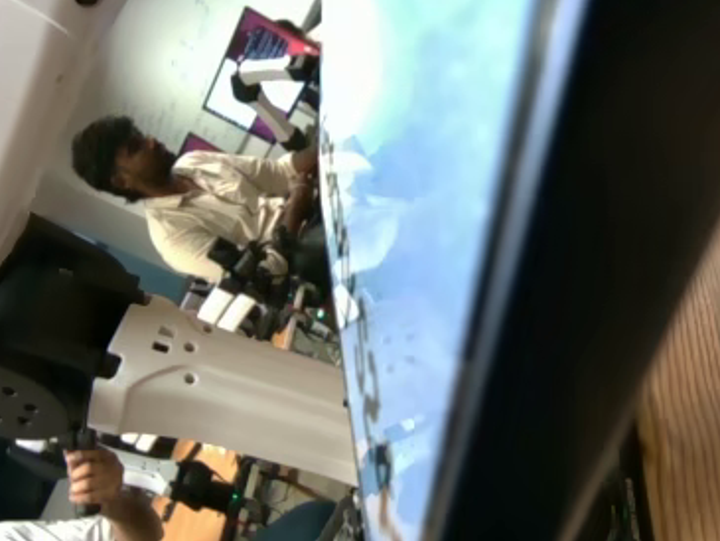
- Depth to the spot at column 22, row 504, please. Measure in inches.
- about 144.2 inches
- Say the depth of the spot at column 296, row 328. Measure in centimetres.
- about 206.1 centimetres
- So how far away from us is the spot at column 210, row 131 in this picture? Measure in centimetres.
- about 379.6 centimetres
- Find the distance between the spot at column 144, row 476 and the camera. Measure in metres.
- about 1.598 metres
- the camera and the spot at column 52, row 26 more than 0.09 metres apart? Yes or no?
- yes
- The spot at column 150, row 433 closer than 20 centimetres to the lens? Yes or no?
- no
